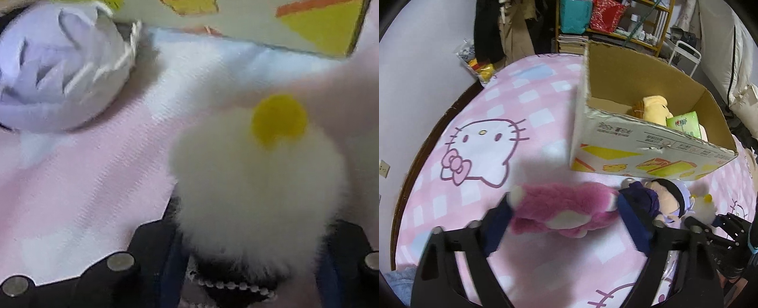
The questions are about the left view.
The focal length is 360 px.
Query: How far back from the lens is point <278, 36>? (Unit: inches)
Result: 5.2 inches
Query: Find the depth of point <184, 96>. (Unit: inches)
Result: 5.8 inches
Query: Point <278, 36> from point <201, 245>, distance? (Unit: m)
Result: 0.086 meters
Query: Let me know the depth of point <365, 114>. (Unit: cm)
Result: 12.5 centimeters
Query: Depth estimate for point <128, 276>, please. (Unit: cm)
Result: 7.8 centimeters
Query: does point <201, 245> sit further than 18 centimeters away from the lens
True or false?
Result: false
